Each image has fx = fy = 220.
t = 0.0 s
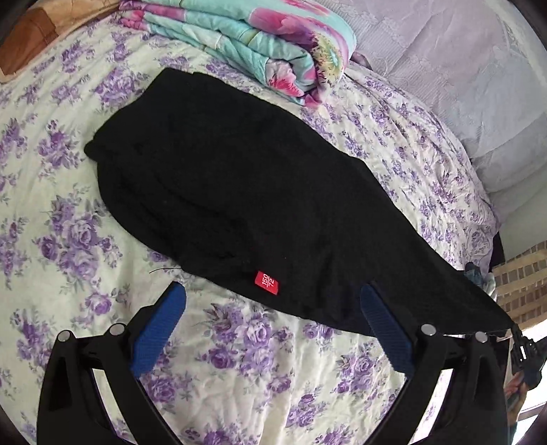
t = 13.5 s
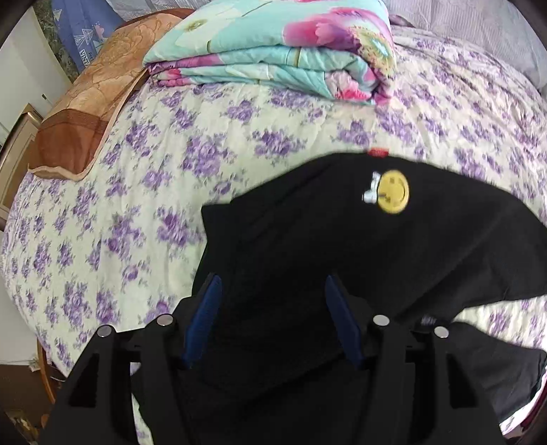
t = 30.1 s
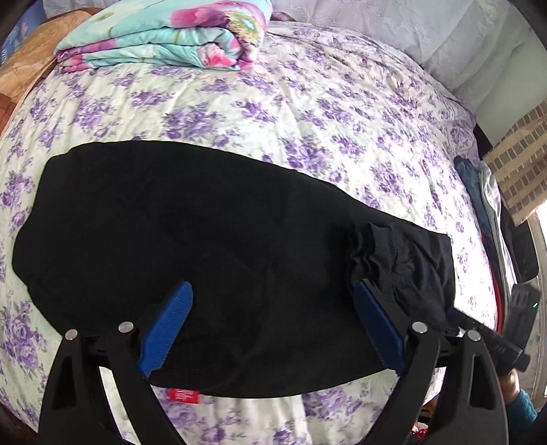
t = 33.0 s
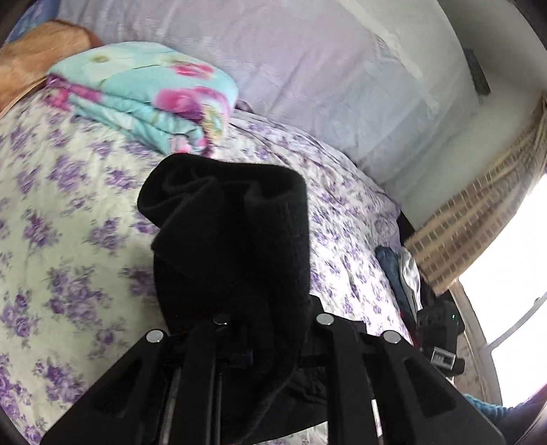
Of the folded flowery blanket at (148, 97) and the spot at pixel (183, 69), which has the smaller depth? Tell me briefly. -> The folded flowery blanket at (148, 97) is in front.
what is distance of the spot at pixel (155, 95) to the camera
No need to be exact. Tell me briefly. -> 30 centimetres.
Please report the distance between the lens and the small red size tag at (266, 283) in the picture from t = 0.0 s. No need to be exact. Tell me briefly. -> 16 centimetres, roughly.
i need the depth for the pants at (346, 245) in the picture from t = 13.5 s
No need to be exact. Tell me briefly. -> Maybe 19 centimetres.
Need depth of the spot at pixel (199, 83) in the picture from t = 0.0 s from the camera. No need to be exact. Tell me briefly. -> I'd estimate 19 centimetres.
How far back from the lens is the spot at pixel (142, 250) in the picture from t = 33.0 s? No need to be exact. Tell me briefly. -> Somewhere near 22 centimetres.
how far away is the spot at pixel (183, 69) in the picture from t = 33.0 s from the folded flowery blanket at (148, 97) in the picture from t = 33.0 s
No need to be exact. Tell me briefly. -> Estimated: 18 centimetres.
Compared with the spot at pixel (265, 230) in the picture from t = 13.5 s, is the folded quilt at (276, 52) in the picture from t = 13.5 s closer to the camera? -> No.
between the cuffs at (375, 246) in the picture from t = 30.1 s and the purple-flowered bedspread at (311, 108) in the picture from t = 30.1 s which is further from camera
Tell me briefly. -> The purple-flowered bedspread, by depth.
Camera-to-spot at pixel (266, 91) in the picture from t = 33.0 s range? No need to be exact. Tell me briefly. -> 68 centimetres or so.
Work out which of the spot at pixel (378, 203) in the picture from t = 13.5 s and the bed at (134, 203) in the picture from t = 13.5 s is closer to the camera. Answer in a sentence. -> The spot at pixel (378, 203) in the picture from t = 13.5 s is the nearer one.
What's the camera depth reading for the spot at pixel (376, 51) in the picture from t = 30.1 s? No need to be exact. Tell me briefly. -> Roughly 48 centimetres.
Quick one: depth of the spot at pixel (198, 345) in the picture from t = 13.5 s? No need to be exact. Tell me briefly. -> I'd estimate 7 centimetres.
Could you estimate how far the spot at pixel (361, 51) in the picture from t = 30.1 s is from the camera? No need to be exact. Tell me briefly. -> Approximately 47 centimetres.
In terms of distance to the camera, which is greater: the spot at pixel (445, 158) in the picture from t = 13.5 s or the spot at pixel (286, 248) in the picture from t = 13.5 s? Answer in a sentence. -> The spot at pixel (445, 158) in the picture from t = 13.5 s lies farther out.
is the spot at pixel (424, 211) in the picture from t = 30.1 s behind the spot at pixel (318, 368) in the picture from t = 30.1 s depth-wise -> Yes.
